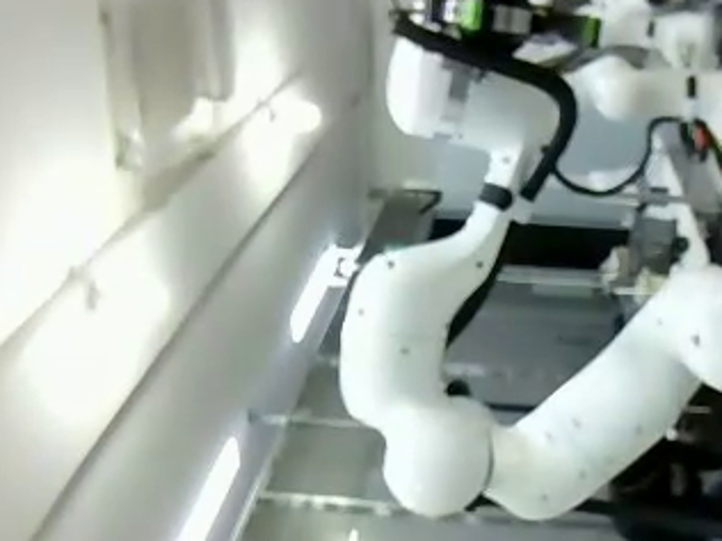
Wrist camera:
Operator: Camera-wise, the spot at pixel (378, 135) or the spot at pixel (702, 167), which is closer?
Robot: The spot at pixel (702, 167).
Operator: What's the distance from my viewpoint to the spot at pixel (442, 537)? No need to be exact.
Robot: 3.8 m.
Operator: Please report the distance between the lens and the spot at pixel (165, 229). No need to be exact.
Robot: 3.1 m.
